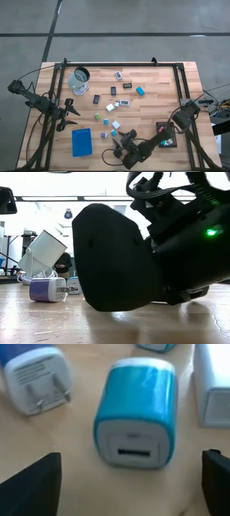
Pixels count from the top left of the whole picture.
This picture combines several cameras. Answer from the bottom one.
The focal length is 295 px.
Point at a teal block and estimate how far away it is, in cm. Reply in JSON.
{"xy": [134, 412], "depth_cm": 9.8}
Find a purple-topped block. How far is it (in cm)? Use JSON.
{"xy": [31, 365], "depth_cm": 12.8}
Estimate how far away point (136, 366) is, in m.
0.11
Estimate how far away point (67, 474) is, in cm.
11.8
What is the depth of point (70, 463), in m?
0.12
